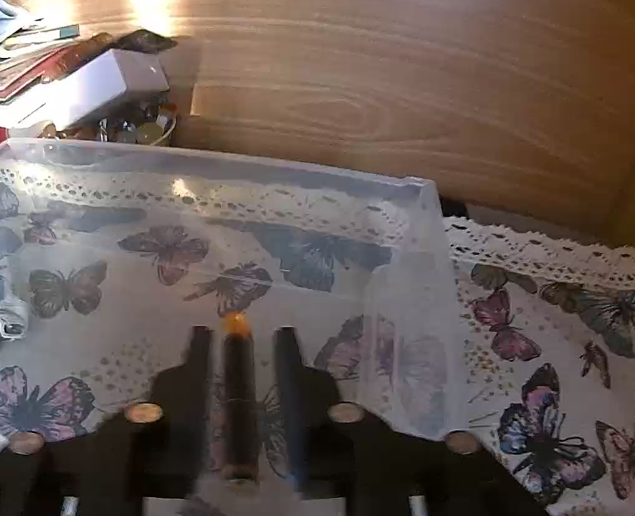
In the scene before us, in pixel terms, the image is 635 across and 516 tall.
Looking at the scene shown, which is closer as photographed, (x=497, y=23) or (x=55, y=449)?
(x=55, y=449)

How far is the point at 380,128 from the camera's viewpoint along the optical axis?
295mm

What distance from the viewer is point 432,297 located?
0.143 metres

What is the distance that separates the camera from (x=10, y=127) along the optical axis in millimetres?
200

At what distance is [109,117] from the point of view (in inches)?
9.44

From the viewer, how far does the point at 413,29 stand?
0.775ft

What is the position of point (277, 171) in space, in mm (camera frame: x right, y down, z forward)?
(-19, -42, 182)

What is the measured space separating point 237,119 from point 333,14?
0.392 ft

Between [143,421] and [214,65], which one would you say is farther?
[214,65]

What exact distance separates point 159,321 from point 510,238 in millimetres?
244

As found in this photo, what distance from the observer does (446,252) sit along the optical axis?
0.147 metres

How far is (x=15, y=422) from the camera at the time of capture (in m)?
0.131

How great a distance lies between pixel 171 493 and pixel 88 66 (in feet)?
0.853

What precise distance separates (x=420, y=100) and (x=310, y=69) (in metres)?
0.088

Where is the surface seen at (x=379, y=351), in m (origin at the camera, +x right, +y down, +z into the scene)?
(0.033, 0.048, 0.197)

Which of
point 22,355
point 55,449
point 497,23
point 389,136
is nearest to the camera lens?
point 55,449

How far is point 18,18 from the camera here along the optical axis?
212 millimetres

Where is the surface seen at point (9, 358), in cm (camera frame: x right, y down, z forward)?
(-16.1, 5.7, 15.2)

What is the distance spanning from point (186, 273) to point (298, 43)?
185 mm

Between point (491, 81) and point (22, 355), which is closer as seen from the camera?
point (22, 355)

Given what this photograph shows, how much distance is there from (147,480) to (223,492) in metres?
0.093

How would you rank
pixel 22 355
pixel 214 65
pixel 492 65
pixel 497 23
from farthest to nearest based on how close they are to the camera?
1. pixel 214 65
2. pixel 492 65
3. pixel 497 23
4. pixel 22 355

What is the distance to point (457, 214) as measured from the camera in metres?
0.275
